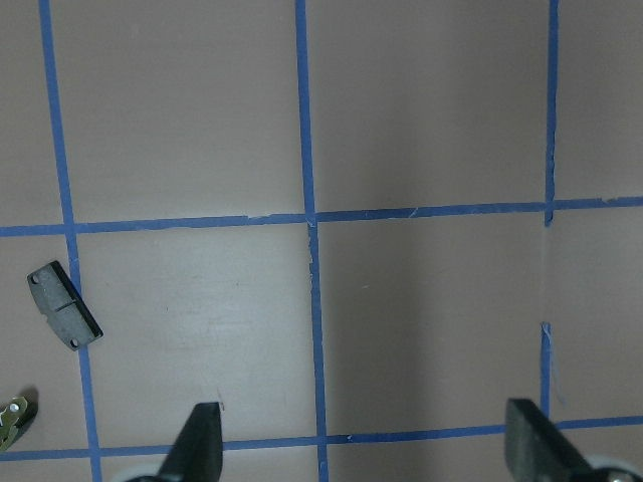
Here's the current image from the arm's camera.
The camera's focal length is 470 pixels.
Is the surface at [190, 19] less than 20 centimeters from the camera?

No.

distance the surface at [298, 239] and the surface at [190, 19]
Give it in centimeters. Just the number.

23.3

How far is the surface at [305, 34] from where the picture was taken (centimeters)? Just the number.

44.5

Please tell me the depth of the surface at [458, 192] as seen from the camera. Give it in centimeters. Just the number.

46.9

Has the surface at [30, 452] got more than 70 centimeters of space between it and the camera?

No.

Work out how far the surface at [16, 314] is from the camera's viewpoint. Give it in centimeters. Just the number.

47.1

